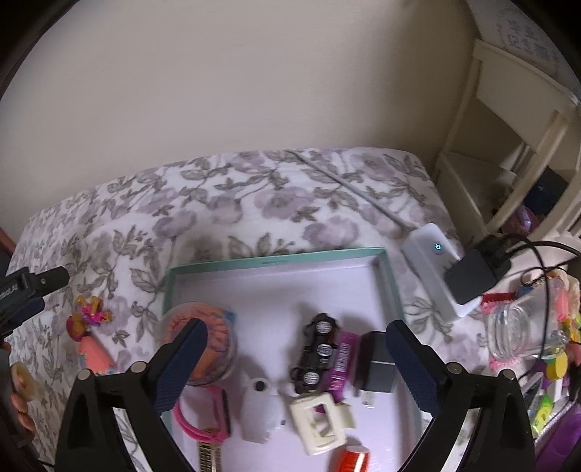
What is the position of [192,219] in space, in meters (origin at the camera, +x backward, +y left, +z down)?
(-0.280, 0.140, -0.050)

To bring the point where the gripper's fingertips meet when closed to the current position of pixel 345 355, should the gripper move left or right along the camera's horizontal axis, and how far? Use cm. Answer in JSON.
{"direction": "right", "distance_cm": 4.4}

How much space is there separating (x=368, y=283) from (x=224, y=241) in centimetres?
17.3

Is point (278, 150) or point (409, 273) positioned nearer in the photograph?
point (409, 273)

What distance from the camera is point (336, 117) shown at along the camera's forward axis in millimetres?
322

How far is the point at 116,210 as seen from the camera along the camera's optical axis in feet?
1.000

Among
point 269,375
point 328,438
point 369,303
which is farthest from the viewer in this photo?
point 369,303

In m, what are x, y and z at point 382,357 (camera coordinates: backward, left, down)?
(-0.154, -0.069, 0.080)

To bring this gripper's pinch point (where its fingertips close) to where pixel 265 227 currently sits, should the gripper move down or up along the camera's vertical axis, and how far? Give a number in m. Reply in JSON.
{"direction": "up", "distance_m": 0.072}

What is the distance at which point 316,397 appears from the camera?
0.150 m

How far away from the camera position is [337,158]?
1.102 ft

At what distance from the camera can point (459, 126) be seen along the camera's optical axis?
0.285 metres

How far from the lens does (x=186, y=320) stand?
0.163 metres

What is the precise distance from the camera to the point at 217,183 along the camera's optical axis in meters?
0.315

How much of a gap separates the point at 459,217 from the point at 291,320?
0.346 metres

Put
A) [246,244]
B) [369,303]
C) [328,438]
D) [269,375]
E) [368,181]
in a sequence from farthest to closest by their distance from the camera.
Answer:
[368,181] > [246,244] > [369,303] > [269,375] > [328,438]

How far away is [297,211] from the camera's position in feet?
0.910

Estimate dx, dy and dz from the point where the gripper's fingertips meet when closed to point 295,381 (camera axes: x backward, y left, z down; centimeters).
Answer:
(-3.8, 0.0, 6.9)

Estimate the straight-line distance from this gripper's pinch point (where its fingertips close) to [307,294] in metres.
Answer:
0.096

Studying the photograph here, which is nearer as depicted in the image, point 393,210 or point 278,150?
point 393,210

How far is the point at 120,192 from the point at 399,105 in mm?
547

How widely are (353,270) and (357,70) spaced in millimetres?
308

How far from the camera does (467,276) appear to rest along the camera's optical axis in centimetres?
16.1

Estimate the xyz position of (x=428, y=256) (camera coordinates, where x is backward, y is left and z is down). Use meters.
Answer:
(-0.213, -0.146, 0.000)

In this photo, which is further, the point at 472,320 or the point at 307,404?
the point at 472,320

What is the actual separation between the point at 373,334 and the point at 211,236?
214 mm

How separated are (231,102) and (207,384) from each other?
1.238ft
